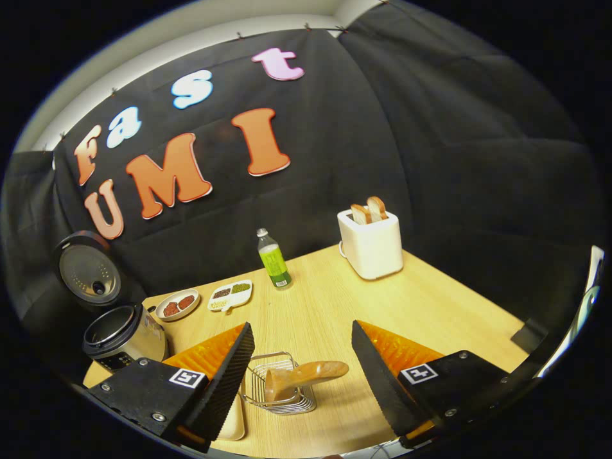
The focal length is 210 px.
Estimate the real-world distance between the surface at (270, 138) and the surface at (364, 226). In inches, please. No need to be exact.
Approx. 22 inches
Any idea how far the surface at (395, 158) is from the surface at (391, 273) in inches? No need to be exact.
Approx. 23 inches
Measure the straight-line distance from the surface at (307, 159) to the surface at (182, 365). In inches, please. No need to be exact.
Approx. 32 inches
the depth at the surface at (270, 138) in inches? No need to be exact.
Approx. 29 inches
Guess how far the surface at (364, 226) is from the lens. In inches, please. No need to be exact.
Approx. 18 inches
